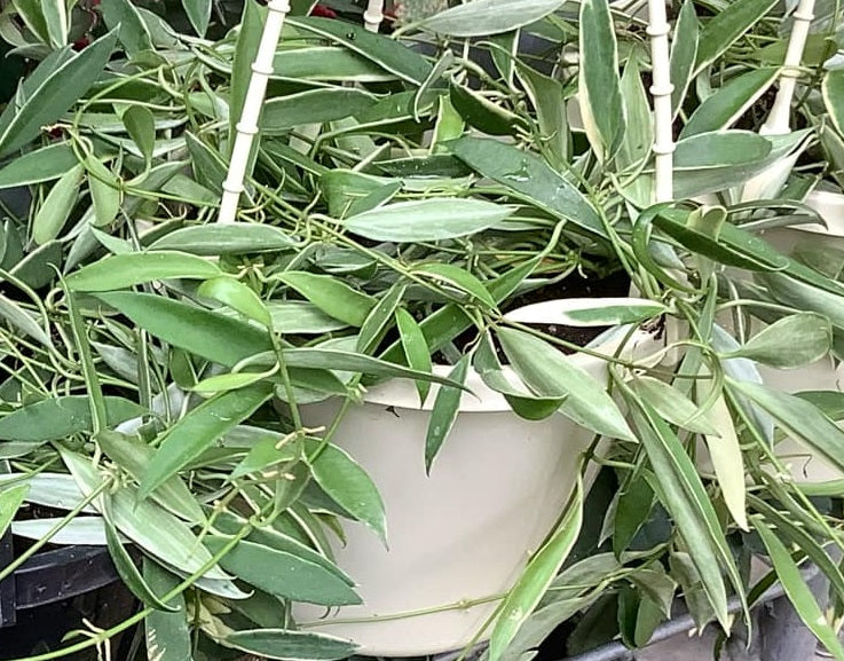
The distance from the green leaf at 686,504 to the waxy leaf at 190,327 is 239 mm.
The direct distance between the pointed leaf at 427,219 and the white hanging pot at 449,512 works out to 154 mm.
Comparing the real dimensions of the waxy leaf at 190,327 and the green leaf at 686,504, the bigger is the green leaf.
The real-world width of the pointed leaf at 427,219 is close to 19 mm.
